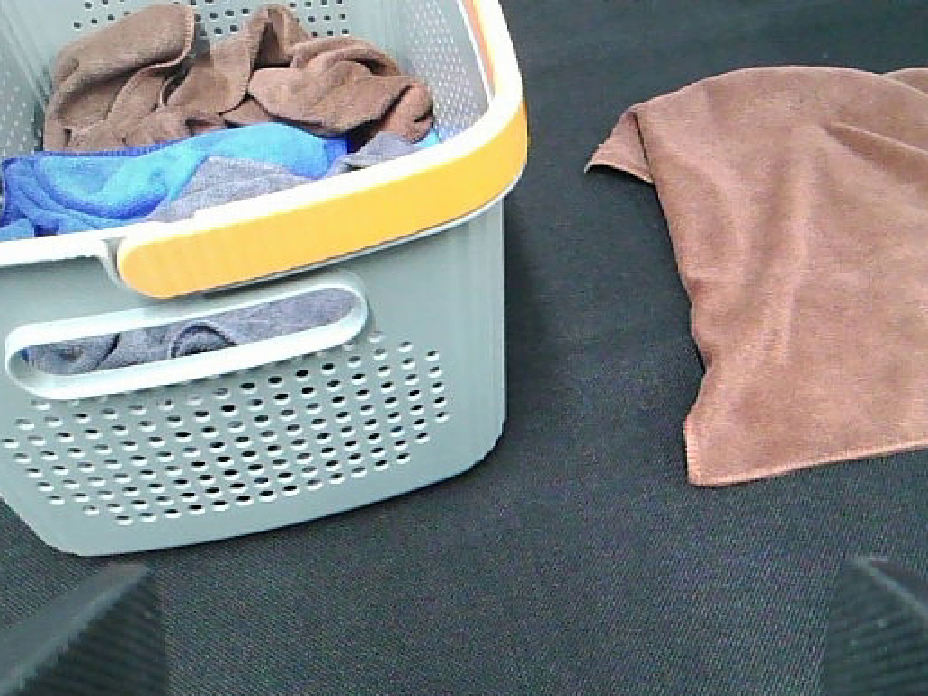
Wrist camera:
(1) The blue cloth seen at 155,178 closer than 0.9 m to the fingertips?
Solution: yes
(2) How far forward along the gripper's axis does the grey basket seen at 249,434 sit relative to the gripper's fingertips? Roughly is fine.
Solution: 0.23 m
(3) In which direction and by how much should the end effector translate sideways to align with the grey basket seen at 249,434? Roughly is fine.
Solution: left 0.10 m
